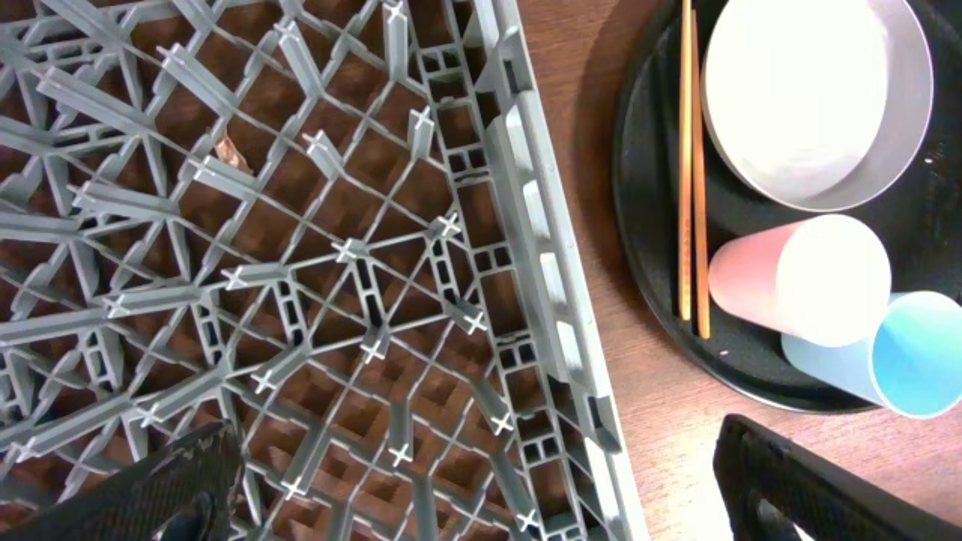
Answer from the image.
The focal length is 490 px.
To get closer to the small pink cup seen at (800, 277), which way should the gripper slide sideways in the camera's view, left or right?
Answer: Right.
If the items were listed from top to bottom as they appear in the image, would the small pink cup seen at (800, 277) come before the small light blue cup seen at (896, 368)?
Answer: Yes.
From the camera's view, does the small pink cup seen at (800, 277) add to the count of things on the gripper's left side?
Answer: No.
